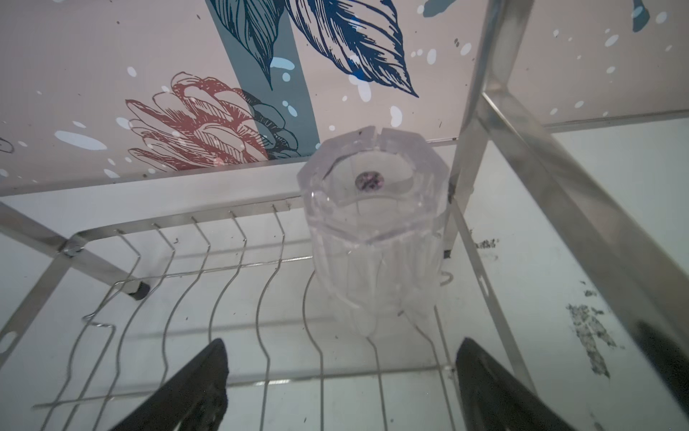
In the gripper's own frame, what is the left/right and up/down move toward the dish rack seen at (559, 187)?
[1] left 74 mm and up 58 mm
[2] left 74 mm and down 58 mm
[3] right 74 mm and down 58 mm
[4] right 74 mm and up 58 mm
4
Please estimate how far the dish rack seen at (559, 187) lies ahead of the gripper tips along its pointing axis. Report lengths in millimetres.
14 mm
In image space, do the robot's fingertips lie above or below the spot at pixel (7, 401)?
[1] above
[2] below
1
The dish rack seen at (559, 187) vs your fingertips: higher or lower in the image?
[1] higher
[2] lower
1
